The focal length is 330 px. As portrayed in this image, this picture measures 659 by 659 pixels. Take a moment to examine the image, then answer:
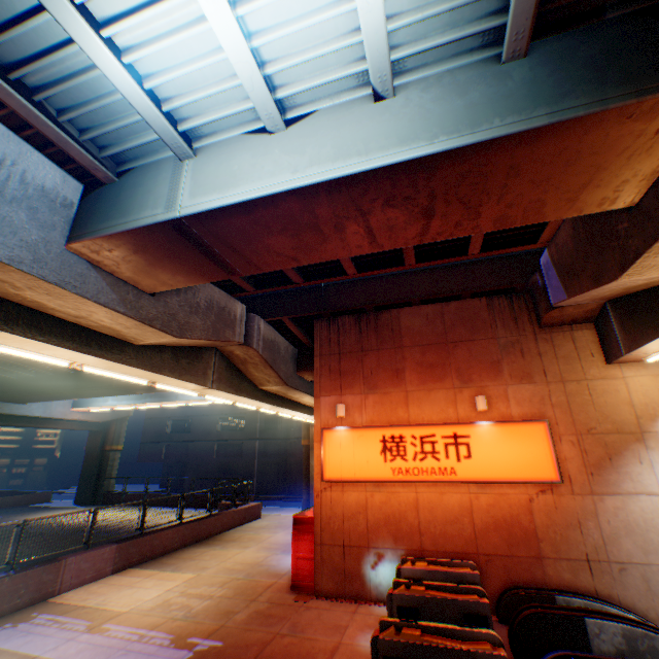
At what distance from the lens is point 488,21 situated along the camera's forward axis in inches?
170

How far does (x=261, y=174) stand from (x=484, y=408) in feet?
28.3

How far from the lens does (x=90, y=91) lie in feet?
16.8

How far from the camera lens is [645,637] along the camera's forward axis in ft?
19.4

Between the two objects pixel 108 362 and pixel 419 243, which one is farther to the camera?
pixel 108 362

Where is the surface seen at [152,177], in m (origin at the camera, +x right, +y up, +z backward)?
(-3.25, 2.79, -6.06)

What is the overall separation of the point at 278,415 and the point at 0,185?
3712 centimetres

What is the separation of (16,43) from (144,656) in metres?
11.0

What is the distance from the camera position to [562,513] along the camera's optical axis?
8711mm

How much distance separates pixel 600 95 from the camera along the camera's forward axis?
3.94 meters

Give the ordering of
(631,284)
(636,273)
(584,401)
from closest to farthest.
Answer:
(636,273), (631,284), (584,401)

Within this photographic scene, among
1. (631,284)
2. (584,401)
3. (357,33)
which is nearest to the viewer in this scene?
(357,33)

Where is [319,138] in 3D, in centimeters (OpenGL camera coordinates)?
(-15, 296, -511)

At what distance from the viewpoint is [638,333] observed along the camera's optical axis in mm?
7863

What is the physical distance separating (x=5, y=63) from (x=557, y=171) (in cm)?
808

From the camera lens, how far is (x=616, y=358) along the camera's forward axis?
894 cm

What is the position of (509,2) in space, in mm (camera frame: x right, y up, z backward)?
(2283, 4155, -4188)

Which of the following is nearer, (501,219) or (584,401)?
(501,219)

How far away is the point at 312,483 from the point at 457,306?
18.0 metres

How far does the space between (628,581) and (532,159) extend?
1009 cm

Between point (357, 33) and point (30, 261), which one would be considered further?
point (30, 261)

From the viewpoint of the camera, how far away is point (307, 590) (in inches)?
394

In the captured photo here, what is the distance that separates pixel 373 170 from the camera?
4645mm
